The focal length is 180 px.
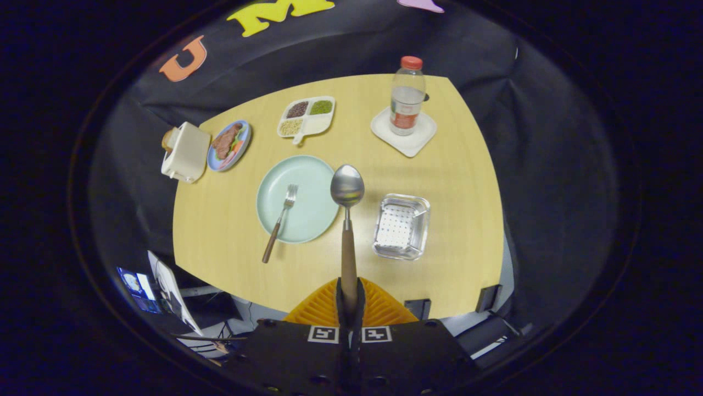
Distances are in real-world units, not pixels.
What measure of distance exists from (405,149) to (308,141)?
234mm

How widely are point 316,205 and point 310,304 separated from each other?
0.282 meters

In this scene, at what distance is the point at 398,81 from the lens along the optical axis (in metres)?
0.218

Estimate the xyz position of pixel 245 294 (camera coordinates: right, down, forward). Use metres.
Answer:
(-0.300, 0.290, 0.340)

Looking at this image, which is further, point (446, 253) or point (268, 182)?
point (268, 182)

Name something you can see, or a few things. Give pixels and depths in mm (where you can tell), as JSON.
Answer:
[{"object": "spoon", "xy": [347, 189]}, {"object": "table", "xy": [219, 242], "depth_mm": 380}, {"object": "fork", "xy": [280, 220], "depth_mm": 341}]

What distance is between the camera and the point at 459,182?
0.330 meters

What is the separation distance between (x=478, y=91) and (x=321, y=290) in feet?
3.238

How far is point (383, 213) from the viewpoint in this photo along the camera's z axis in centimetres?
33.0

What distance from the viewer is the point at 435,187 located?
33.7cm

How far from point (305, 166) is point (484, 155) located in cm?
43.2

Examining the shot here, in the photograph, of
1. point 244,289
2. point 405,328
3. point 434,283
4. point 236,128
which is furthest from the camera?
point 236,128

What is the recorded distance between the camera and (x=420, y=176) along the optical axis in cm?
34.7

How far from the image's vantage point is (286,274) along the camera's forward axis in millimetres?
338

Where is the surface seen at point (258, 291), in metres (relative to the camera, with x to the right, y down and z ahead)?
(-0.248, 0.262, 0.337)

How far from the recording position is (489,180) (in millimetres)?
320

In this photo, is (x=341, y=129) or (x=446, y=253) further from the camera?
(x=341, y=129)

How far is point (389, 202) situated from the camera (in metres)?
0.333
